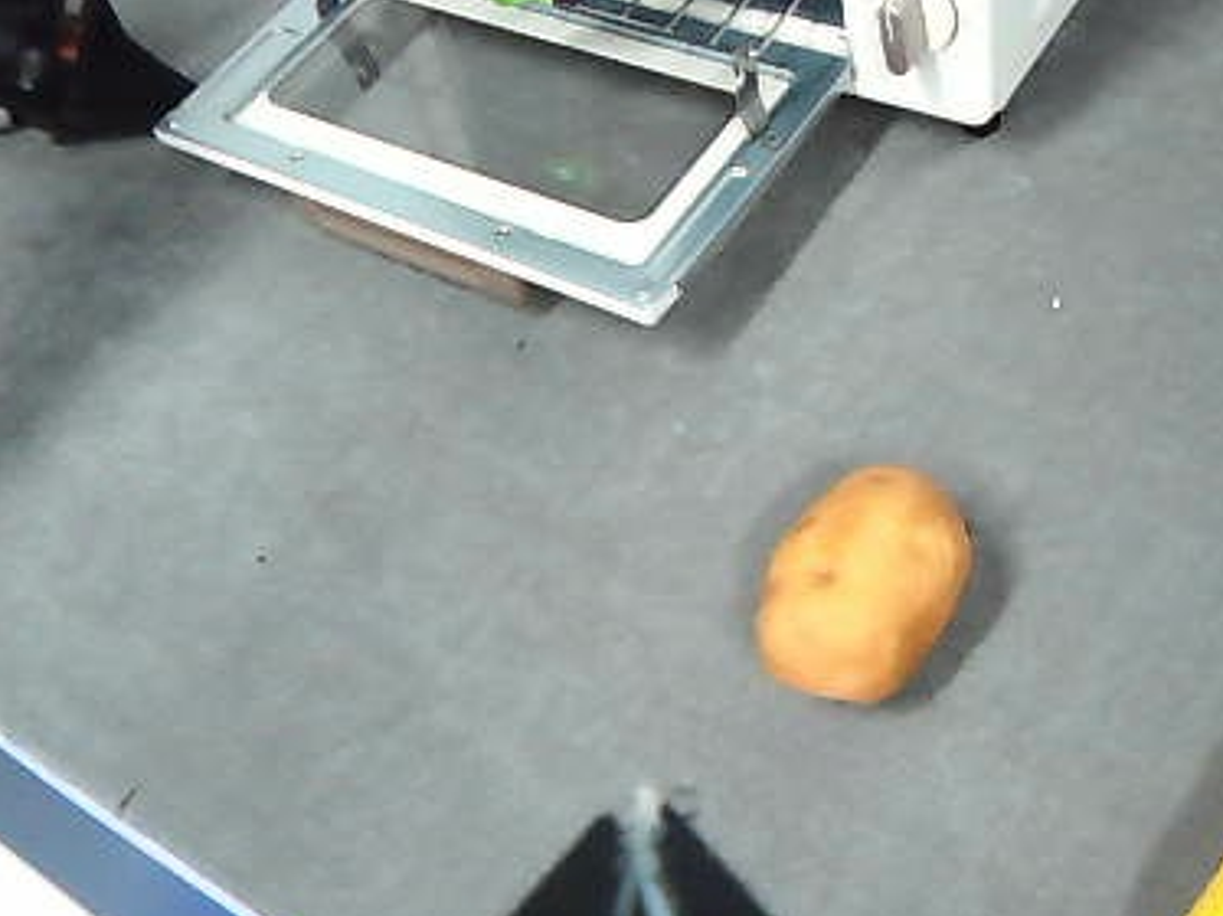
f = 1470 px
1. What's the camera depth reading for the potato @ (868, 577), in inches? Round it.
The camera is 19 inches from the potato @ (868, 577).
2. 4 inches of clearance, enough for the potato @ (868, 577)? (Y/N)
Y
